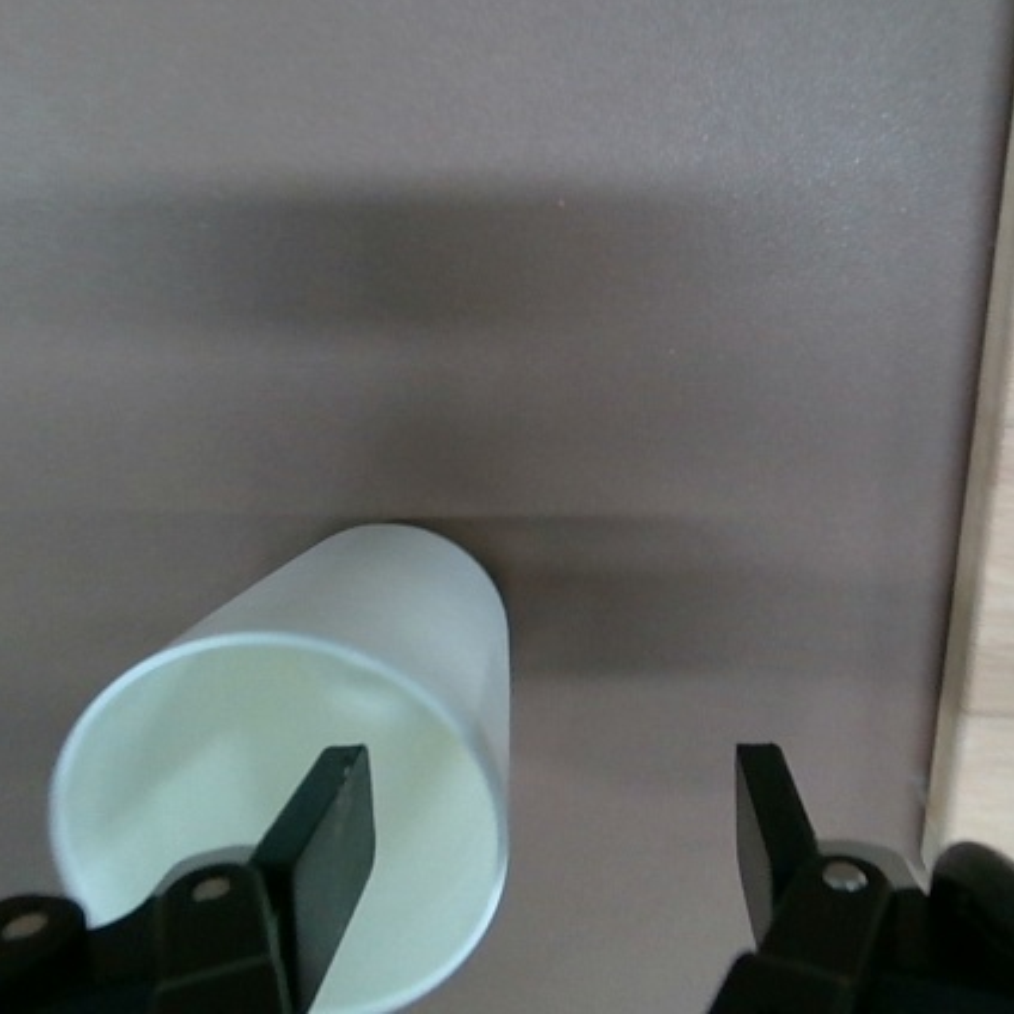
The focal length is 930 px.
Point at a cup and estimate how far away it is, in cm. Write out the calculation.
Pixel: (371, 644)
Edges: (56, 768), (505, 768)
Size in pixels = 505 − 56 = 449 px
True size ≈ 7.1 cm
Depth = focal length × true size / size in pixels = 930 × 7.1 / 449 = 14.7 cm
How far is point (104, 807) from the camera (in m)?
0.16
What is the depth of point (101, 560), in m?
0.23
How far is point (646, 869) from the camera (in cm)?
24.5
